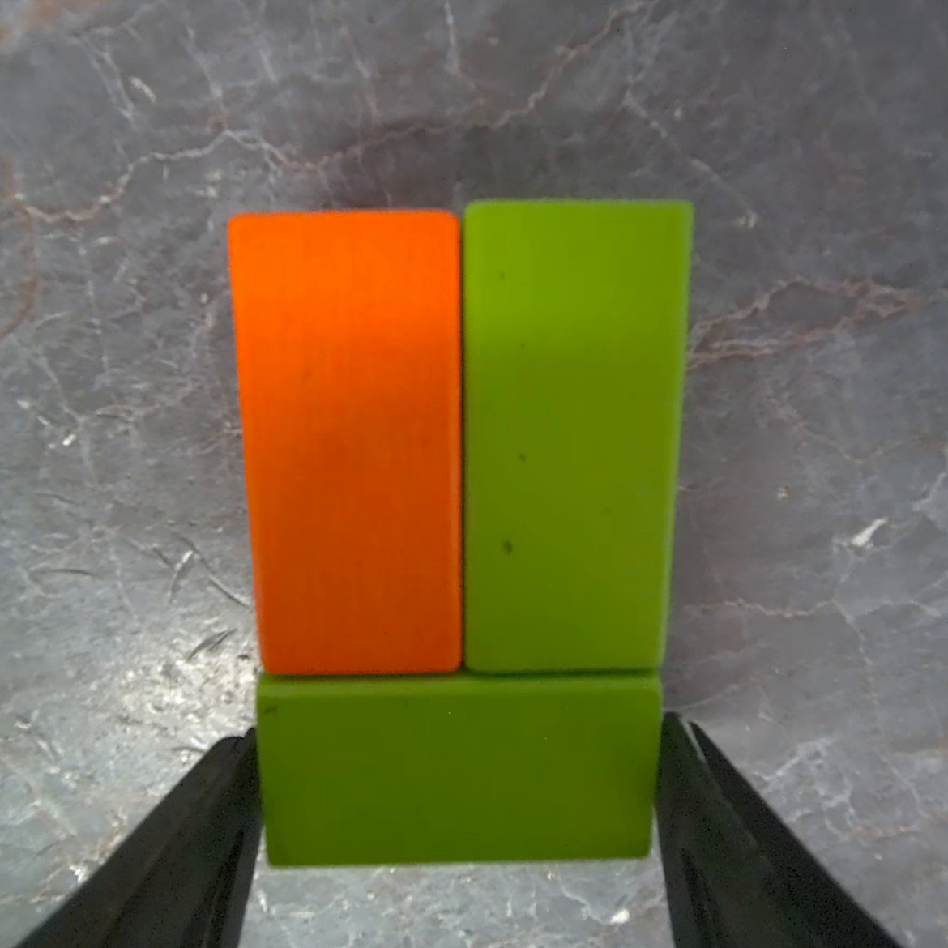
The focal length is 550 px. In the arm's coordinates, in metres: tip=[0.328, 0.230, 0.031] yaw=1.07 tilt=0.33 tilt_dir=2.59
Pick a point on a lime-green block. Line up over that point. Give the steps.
Lime-green block: pixel (409, 767)
Going straight down, the gripper lands at: (473, 787)
Offset right in the picture ≈ -0.010 m
Offset up in the picture ≈ 0.009 m
Picture right, in the arm's axes = (cos(yaw), sin(yaw)) = (cos(1.07), sin(1.07)) = (0.480, 0.877)
Picture up, in the arm's axes = (-sin(yaw), cos(yaw)) = (-0.877, 0.480)
Move = offset right × picture right + offset up × picture up = -0.010 × (0.480, 0.877) + 0.009 × (-0.877, 0.480) = (-0.013, -0.004) m
Goal = tip + move = (0.328, 0.230) + (-0.013, -0.004) = (0.315, 0.226) m
Length of the move = √((-0.013)² + (-0.004)²) = 0.014 m
Lined up before the move (within 0.02 m)? 0.014 < 0.02, so yes
